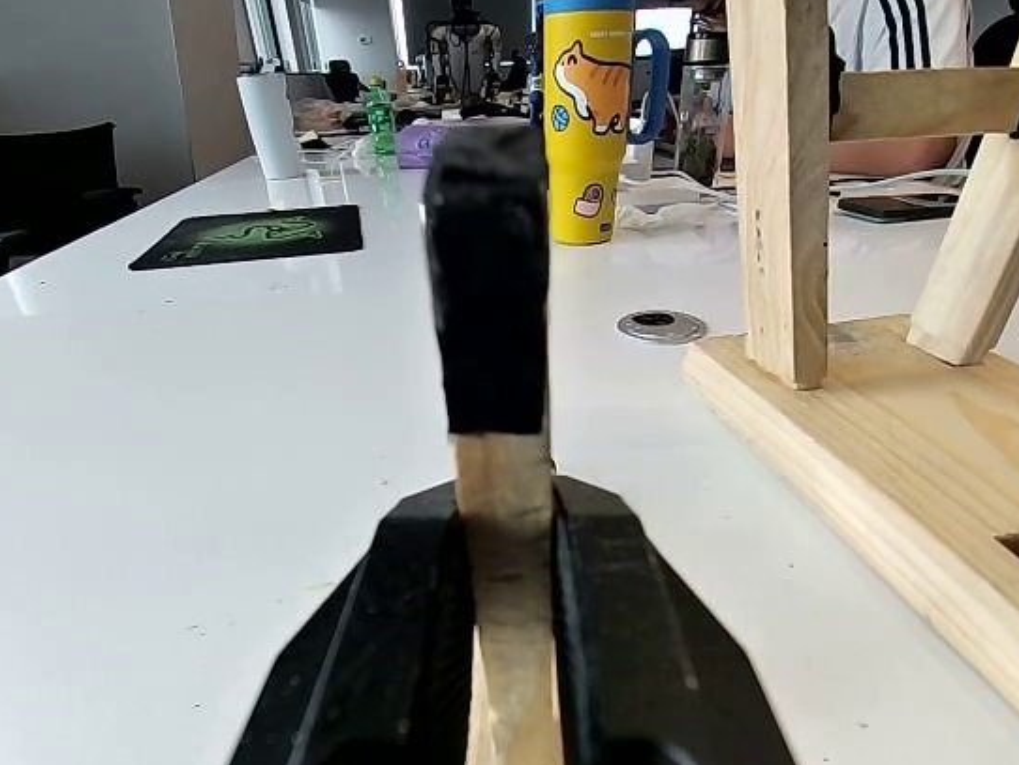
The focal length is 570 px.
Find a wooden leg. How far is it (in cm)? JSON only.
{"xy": [779, 2], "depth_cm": 19.4}
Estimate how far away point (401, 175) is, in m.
1.12
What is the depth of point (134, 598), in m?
0.20
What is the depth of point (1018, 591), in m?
0.16
